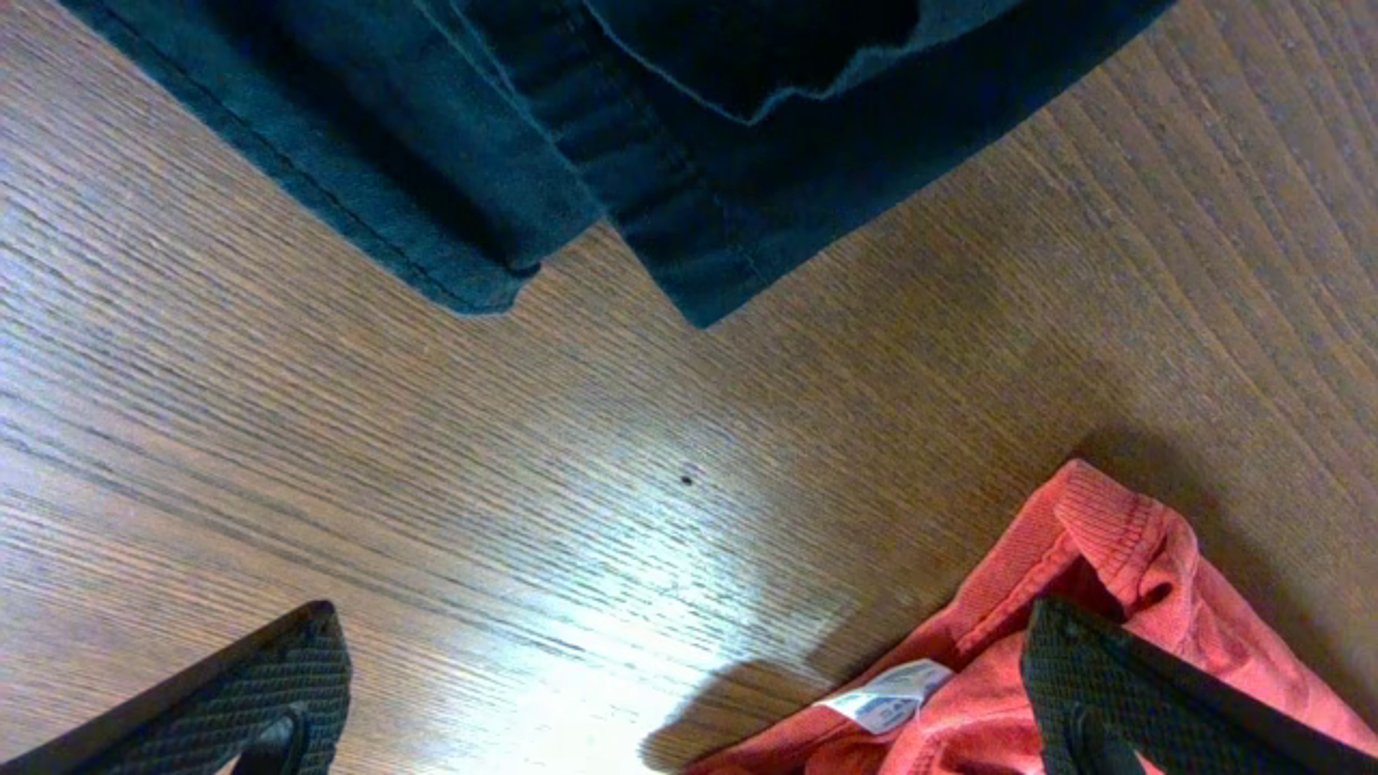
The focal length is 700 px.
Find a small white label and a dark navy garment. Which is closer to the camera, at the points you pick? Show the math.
Small white label: pixel (888, 700), depth ≈ 20.2 cm
Dark navy garment: pixel (470, 125), depth ≈ 9.0 cm
Compare the depths: 9.0 < 20.2
Answer: dark navy garment
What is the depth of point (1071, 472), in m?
0.173
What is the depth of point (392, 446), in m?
0.147
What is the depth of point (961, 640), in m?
0.202
